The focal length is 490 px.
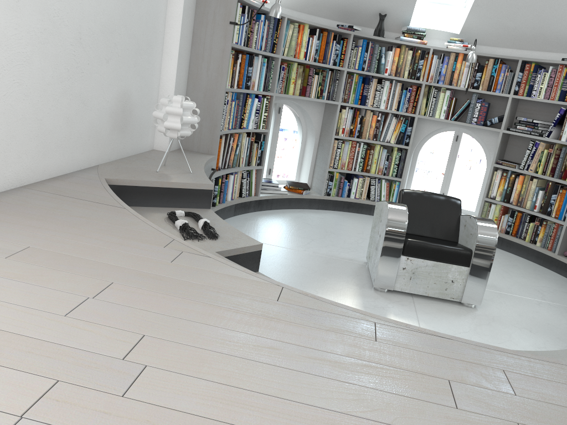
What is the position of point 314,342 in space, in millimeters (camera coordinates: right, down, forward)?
(95, 439, 1489)

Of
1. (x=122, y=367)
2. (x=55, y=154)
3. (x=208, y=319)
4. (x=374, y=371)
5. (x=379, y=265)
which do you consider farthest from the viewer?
(x=379, y=265)

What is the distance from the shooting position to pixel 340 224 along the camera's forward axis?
5.39 meters

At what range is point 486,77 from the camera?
540cm

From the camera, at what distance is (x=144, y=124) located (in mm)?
3865

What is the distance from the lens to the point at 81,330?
135cm

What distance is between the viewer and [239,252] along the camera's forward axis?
269 cm

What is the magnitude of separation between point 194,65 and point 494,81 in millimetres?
3299

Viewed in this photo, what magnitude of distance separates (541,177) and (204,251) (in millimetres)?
4296

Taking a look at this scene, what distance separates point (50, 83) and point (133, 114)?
1036 millimetres

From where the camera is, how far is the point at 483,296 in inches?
157

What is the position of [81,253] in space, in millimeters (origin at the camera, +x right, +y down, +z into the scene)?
(-760, 210, 1842)

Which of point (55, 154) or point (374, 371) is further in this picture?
point (55, 154)

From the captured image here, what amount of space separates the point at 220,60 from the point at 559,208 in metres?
3.65

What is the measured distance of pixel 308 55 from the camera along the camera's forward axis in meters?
5.27

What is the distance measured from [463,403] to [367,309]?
211cm

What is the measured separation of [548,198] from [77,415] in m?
5.14

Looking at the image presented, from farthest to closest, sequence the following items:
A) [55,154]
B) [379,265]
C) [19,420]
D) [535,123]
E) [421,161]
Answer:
[421,161] > [535,123] > [379,265] > [55,154] > [19,420]

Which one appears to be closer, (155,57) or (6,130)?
(6,130)

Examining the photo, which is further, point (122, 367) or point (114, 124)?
point (114, 124)

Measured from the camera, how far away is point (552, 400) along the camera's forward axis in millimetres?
1386

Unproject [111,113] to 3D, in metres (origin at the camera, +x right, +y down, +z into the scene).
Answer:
(-1.16, -0.57, 3.31)

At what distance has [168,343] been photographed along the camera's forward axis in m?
1.36
